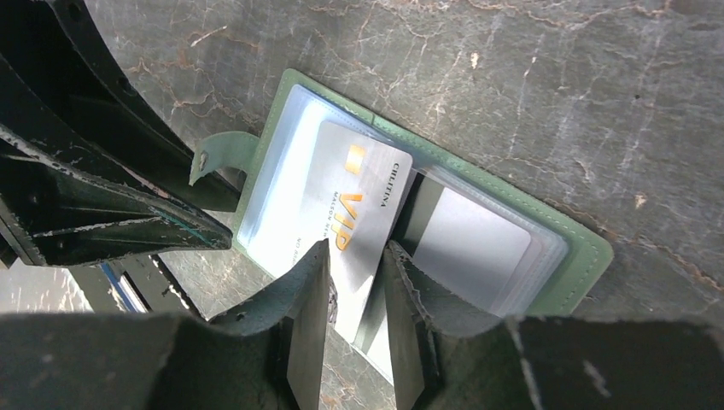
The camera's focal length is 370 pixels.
I'd like the distance from the camera to pixel (119, 216). Answer in mm.
166
I'd like the distance from the camera to pixel (485, 210). Answer in mm.
131
I'd like the distance from the camera to pixel (337, 197). Answer in mm.
163
